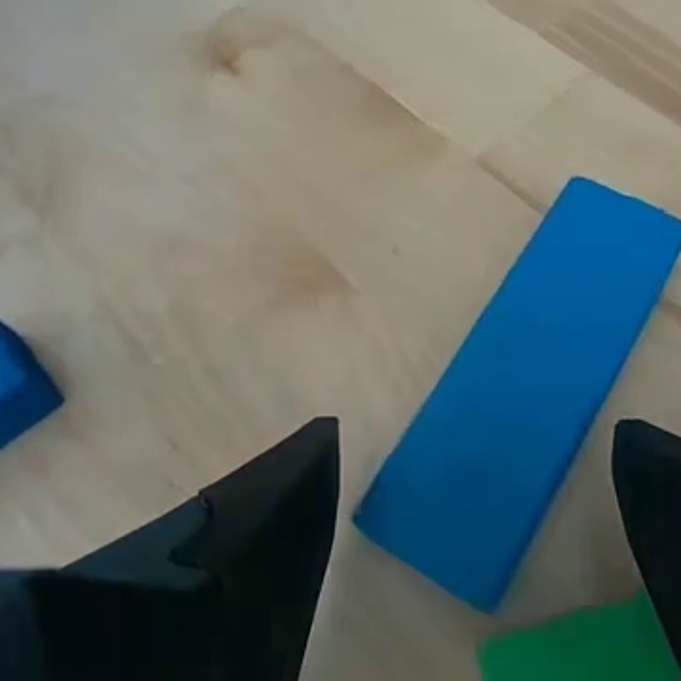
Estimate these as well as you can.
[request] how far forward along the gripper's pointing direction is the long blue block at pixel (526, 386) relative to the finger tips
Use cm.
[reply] Something like 1.1 cm.
